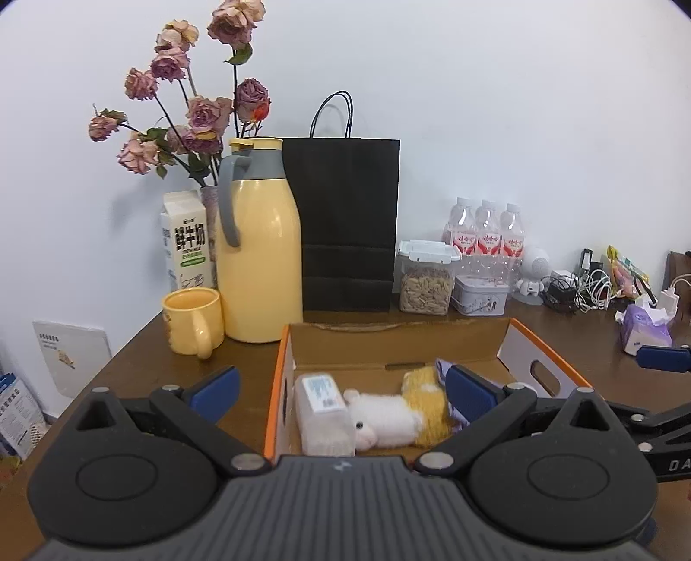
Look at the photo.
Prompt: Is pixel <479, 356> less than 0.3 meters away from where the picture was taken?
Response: No

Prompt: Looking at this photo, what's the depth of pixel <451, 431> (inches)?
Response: Maybe 10.7 inches.

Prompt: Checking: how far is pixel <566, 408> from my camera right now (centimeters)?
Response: Pixel <566, 408> sits about 7.1 centimeters away.

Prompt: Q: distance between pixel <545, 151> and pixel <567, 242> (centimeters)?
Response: It's about 24.5 centimeters.

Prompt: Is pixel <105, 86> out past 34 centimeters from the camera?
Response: Yes

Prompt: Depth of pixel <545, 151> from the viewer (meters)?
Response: About 0.621 meters.

